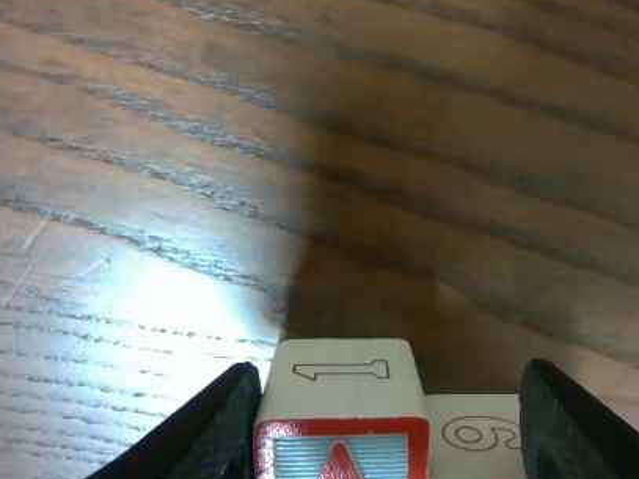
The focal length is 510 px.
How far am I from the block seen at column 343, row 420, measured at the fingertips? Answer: The gap is 1.0 cm.
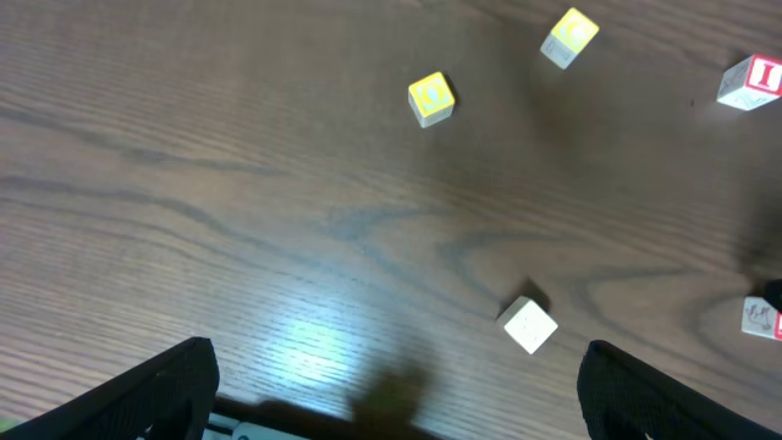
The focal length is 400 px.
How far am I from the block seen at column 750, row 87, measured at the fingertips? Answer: The gap is 38.9 cm.
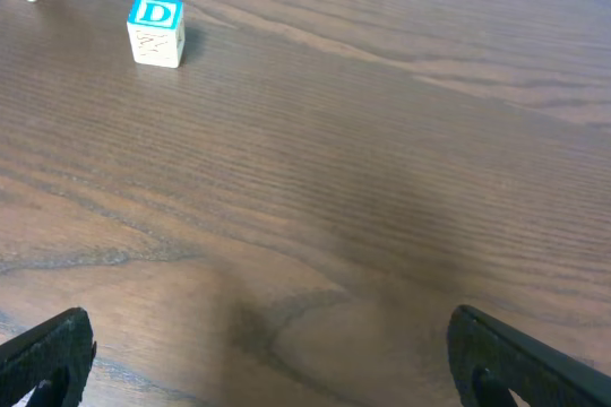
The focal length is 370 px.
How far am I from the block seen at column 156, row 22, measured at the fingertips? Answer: The gap is 20.4 cm.
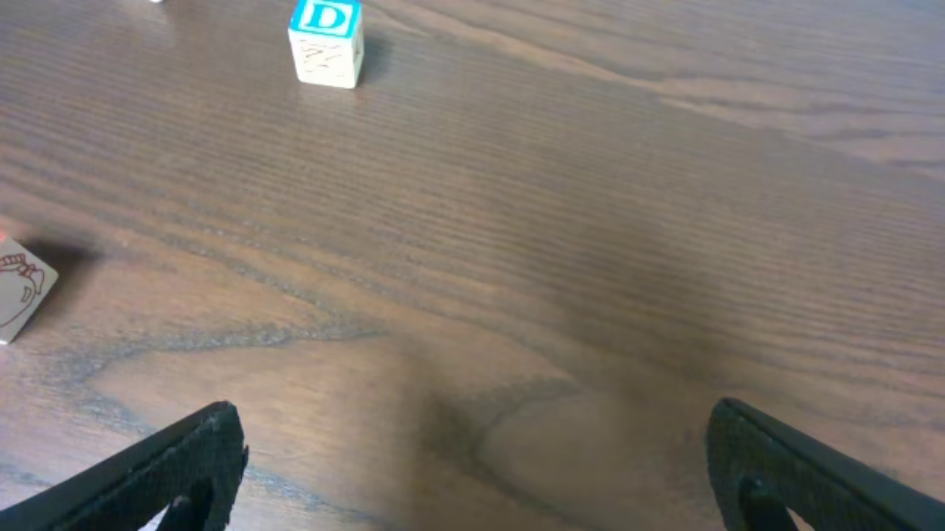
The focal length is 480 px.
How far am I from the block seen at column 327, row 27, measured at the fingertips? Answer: The gap is 20.6 cm.
